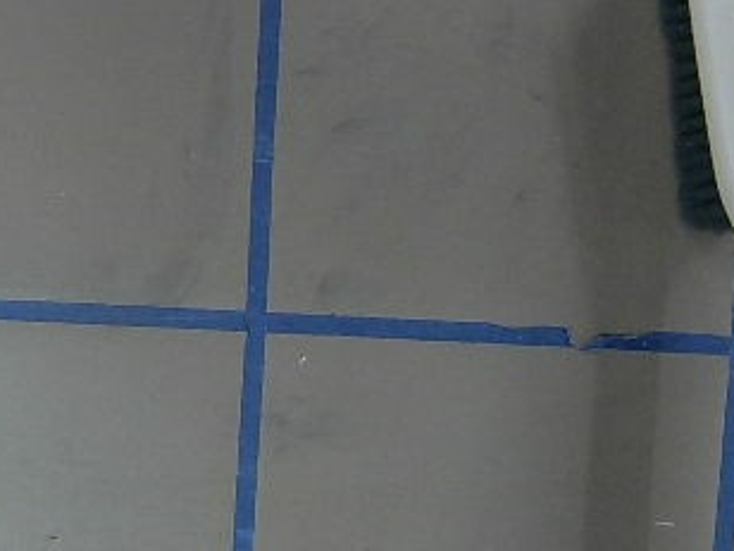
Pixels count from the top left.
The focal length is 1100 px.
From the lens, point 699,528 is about 55.7cm away.
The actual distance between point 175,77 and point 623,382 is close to 26.3cm.
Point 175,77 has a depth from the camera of 52.7cm.
